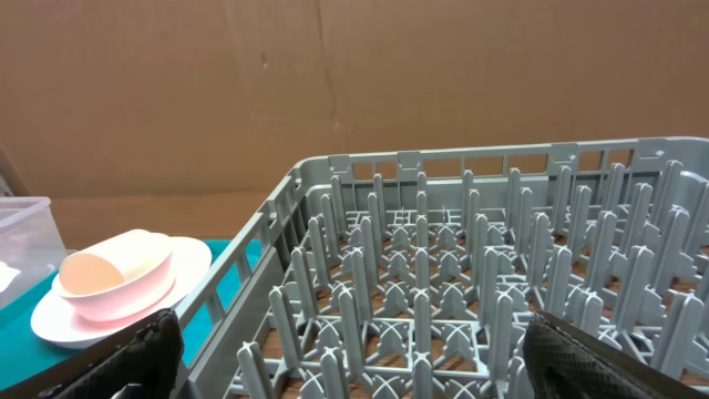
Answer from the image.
Question: Where along the depth axis is the brown cardboard wall near 334,78, counting from the camera? In mm, please.
Answer: 565 millimetres.

Question: Tell me the distance from the camera to the spot at pixel 685,143. In mm, please.
Answer: 375 millimetres.

Question: Identify the one closer to the camera: the spot at pixel 640,197 or the spot at pixel 561,48.
Answer: The spot at pixel 640,197.

Question: What distance is the spot at pixel 585,83 from the camera at? In mm, please.
Answer: 504 millimetres.

